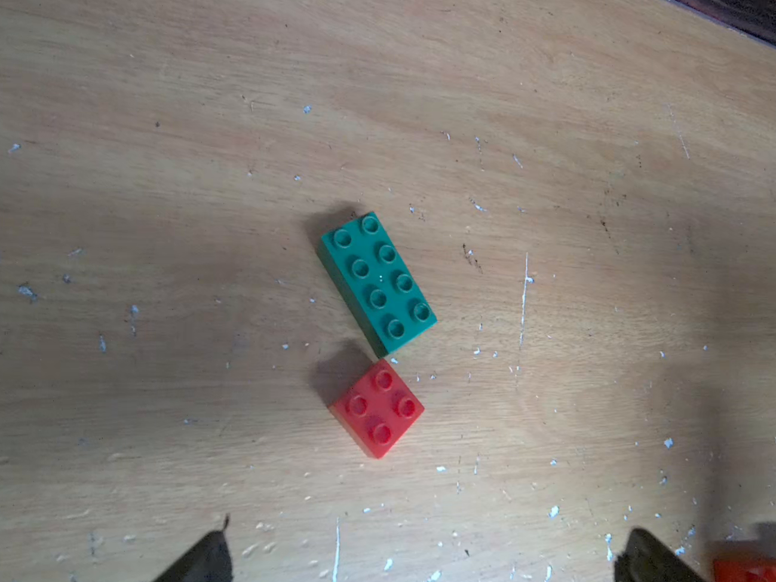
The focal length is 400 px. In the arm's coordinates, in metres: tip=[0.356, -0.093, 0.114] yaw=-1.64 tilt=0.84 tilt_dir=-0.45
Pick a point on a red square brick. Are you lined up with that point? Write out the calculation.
Red square brick: pixel (377, 406)
Where the gripper would land if lowered straight down: (329, 498)
Gap right in the picture ≈ 0.017 m
Gap up in the picture ≈ 0.038 m
Picture right, in the arm's axes = (cos(yaw), sin(yaw)) = (cos(-1.64), sin(-1.64)) = (-0.069, -0.998)
Picture up, in the arm's axes = (-sin(yaw), cos(yaw)) = (0.998, -0.069)
Move = gap right × picture right + gap up × picture up = 0.017 × (-0.069, -0.998) + 0.038 × (0.998, -0.069) = (0.037, -0.020) m
Goal = tip + move = (0.356, -0.093) + (0.037, -0.020) = (0.393, -0.113) m
Distance to move = √(0.037² + (-0.020)²) = 0.042 m
Lined up (within 0.02 m)? 0.042 ≥ 0.02, so no
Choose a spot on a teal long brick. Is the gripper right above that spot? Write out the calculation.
Teal long brick: pixel (377, 282)
Where the gripper would land if lowered straight down: (329, 498)
Gap right in the picture ≈ 0.015 m
Gap up in the picture ≈ 0.096 m
Picture right, in the arm's axes = (cos(yaw), sin(yaw)) = (cos(-1.64), sin(-1.64)) = (-0.069, -0.998)
Picture up, in the arm's axes = (-sin(yaw), cos(yaw)) = (0.998, -0.069)
Move = gap right × picture right + gap up × picture up = 0.015 × (-0.069, -0.998) + 0.096 × (0.998, -0.069) = (0.095, -0.022) m
Goal = tip + move = (0.356, -0.093) + (0.095, -0.022) = (0.451, -0.115) m
Distance to move = √(0.095² + (-0.022)²) = 0.098 m
Lined up (within 0.02 m)? 0.098 ≥ 0.02, so no
